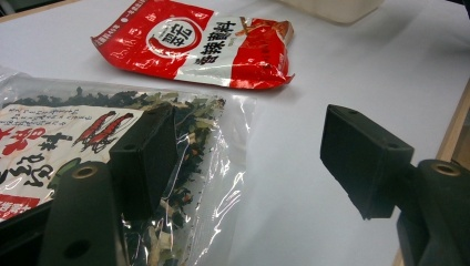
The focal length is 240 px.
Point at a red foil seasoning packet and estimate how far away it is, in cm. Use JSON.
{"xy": [170, 40], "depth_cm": 28.9}
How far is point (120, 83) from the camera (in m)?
0.248
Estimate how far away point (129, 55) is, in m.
0.262
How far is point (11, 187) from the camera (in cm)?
14.4
